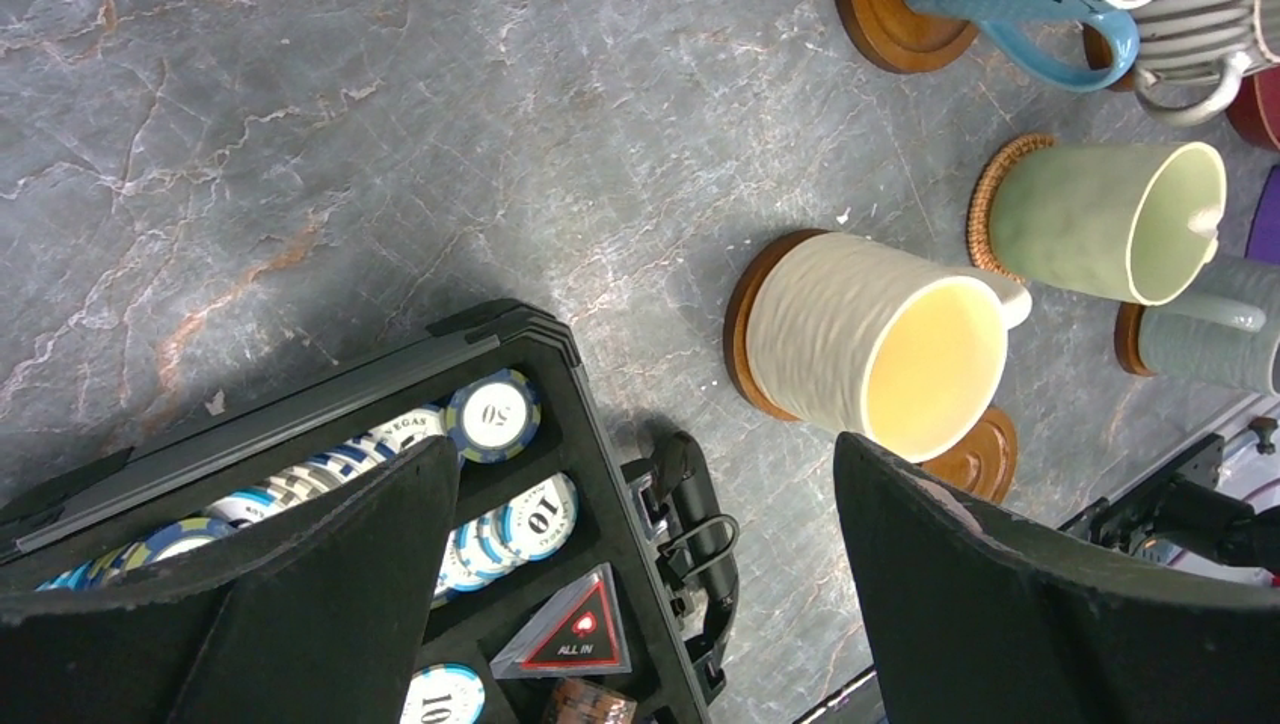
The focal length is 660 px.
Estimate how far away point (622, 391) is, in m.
0.334
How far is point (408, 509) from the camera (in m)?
0.118
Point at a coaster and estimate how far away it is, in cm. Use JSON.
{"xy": [909, 41], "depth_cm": 34.0}
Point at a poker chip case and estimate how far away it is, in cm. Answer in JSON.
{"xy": [91, 509], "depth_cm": 20.0}
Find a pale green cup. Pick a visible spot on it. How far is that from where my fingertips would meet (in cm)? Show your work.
Where the fingertips would meet: at (641, 445), depth: about 14.9 cm
Pale green cup: at (1104, 210), depth: about 34.2 cm
Forward = object depth - fingertip depth = 34.2 - 14.9 = 19.3 cm
Right of the fingertips: about 24.2 cm
Down from the fingertips: about -10.0 cm
Straight-line distance = sqrt(forward^2 + right^2 + down^2) = sqrt(19.3^2 + 24.2^2 + (-10.0)^2) = 32.5 cm
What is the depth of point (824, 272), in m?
0.310
